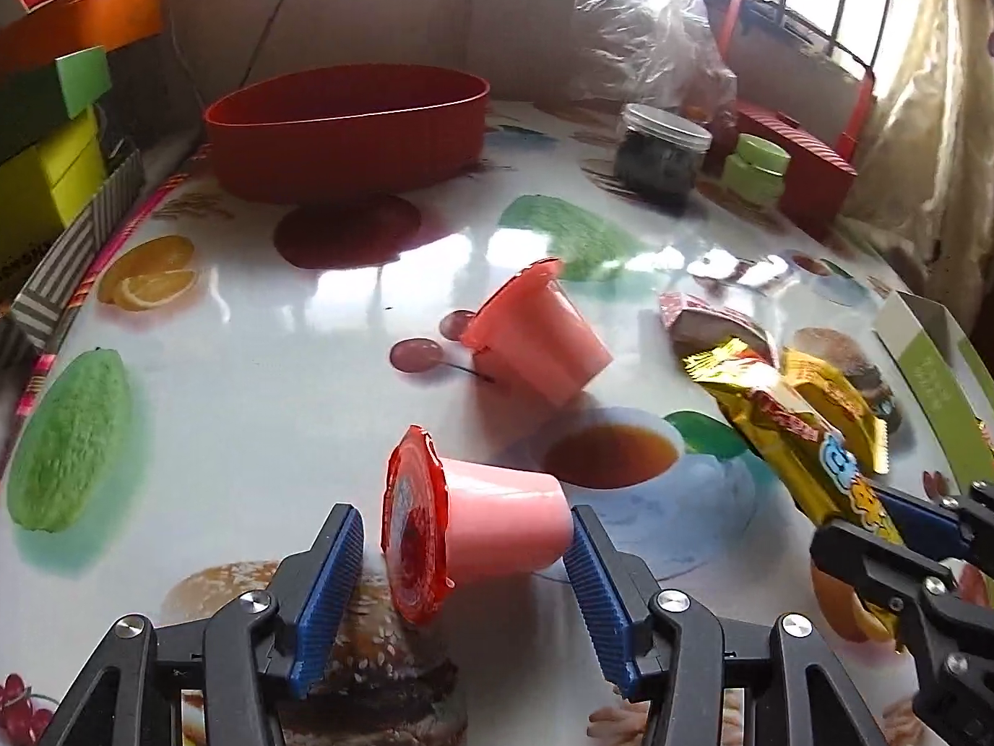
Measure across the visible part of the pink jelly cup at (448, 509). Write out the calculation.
Physical span ~ 4.4 cm
Endpoints: (382, 540), (532, 472)
Span in the image = sqrt((532 - 382)**2 + (540 - 472)**2) = 165 px
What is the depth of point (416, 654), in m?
0.107
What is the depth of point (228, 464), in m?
0.136
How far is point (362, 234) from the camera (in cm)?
22.1
